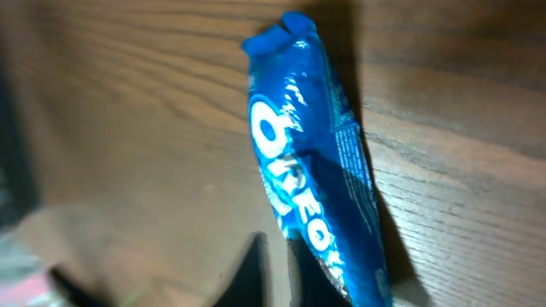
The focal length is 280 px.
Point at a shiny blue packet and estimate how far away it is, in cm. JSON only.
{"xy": [304, 124], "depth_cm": 12.2}
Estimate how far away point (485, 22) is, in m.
0.109
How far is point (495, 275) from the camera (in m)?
0.133
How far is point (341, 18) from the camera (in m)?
0.137
